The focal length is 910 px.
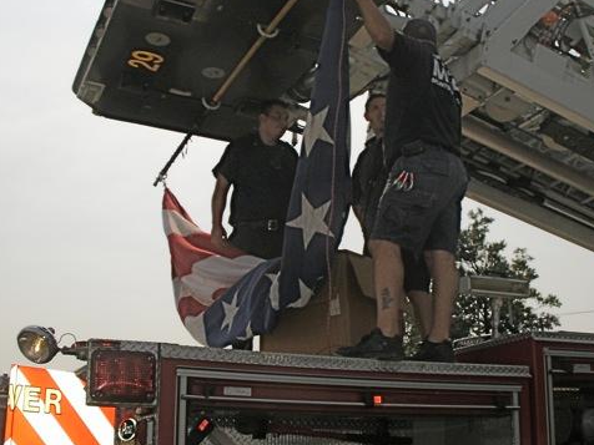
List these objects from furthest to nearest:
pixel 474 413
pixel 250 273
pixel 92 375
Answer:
pixel 250 273, pixel 474 413, pixel 92 375

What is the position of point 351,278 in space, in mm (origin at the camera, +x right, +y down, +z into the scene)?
(230, 238, 3833)

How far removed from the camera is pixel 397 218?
3.62m

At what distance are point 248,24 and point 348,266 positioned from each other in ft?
4.05

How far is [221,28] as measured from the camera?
4.21m

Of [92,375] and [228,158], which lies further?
[228,158]

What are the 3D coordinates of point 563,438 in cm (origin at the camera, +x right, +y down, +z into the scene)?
(120, 97, 405)

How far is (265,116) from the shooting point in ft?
15.8

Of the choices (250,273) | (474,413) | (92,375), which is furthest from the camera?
(250,273)

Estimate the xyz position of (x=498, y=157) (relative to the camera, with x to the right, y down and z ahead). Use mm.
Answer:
(1305, -420, 5820)

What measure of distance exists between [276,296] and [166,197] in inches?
67.8

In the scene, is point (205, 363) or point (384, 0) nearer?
point (205, 363)

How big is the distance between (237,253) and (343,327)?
1155 millimetres

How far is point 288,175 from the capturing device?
15.6 ft

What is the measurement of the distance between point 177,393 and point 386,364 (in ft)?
2.60

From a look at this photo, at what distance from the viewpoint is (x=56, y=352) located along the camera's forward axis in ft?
10.1

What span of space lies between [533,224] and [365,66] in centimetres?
201

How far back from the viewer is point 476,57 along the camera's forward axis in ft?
15.5

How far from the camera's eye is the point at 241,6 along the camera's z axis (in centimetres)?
405

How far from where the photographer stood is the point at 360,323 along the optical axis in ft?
12.4

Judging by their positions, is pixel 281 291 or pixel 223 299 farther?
pixel 223 299

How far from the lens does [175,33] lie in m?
4.22

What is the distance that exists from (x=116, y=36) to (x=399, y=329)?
1930 millimetres
